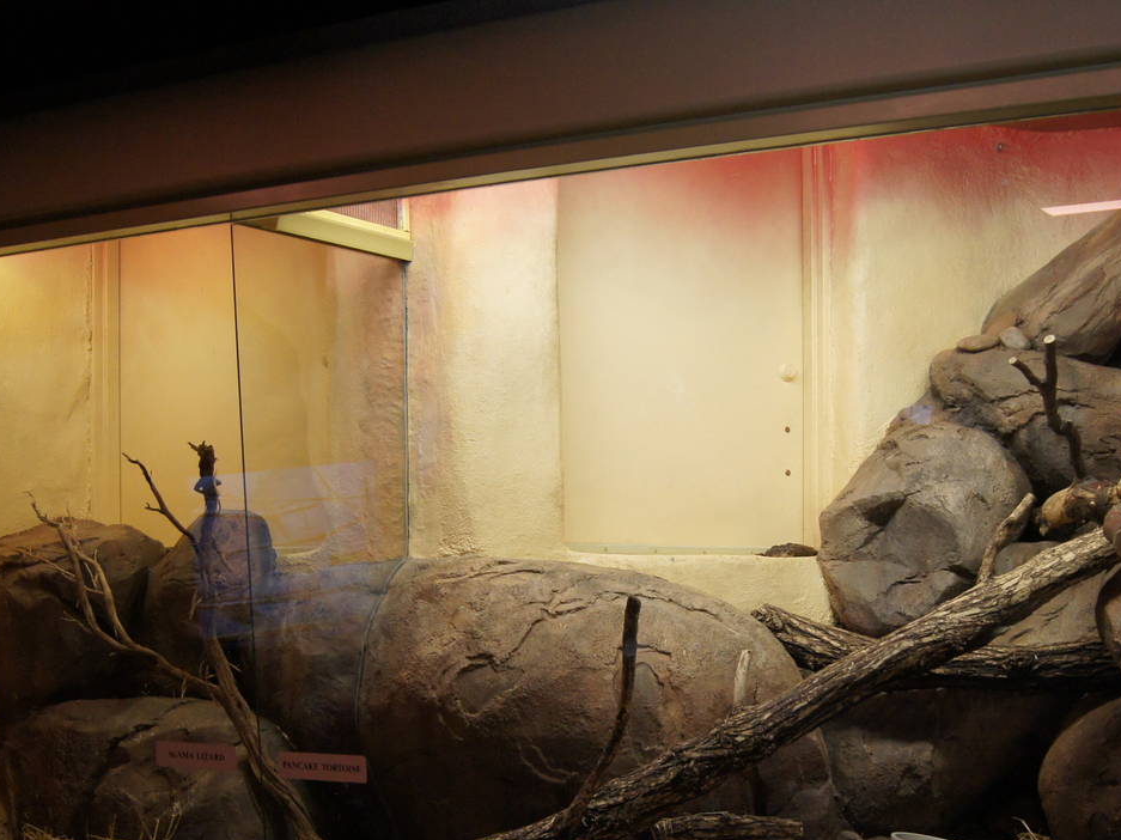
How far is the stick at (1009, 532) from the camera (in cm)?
313.8
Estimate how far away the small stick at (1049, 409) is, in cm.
317.8
